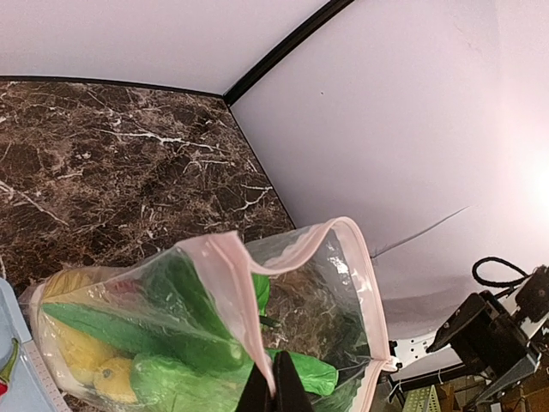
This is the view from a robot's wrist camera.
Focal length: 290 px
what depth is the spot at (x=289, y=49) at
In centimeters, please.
approximately 72.7 centimeters

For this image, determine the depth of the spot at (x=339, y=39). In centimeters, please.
approximately 66.4 centimeters

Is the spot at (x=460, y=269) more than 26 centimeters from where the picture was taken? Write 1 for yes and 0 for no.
1

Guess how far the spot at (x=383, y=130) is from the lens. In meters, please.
approximately 0.654 meters

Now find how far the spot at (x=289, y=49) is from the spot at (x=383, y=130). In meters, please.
approximately 0.338 meters

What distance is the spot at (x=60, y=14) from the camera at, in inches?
approximately 12.3 inches

